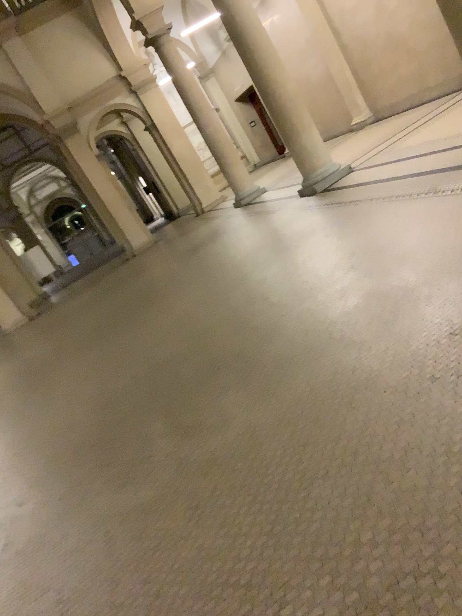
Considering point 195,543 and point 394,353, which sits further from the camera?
point 394,353

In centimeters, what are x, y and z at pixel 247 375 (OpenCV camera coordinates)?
(12, 50, 344)

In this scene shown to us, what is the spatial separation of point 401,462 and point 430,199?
134 inches

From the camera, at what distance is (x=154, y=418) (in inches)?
144

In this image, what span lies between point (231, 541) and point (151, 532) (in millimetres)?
519

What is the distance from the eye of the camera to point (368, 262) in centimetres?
415

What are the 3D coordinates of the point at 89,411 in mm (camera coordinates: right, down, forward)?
(-1274, 997, 4648)

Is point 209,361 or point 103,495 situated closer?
point 103,495

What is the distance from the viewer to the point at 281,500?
2135 mm

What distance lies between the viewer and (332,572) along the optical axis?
1.69m

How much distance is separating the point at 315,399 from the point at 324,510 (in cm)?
81

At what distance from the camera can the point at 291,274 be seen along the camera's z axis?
4902 millimetres

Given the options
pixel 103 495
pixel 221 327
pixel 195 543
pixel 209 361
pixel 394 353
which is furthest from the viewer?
pixel 221 327

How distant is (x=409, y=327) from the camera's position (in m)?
2.83

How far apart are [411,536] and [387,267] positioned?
247cm

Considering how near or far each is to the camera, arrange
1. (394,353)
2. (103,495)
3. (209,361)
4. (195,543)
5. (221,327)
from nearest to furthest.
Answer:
(195,543)
(394,353)
(103,495)
(209,361)
(221,327)

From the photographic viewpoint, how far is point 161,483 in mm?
2773

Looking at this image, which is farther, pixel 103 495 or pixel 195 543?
pixel 103 495

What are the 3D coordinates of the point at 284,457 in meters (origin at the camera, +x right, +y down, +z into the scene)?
(0.25, 0.73, 2.39)

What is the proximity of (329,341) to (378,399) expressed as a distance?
0.86 m

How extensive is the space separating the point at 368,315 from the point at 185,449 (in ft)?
4.62

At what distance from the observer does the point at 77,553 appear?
2586 mm

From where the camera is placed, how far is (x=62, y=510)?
310 cm
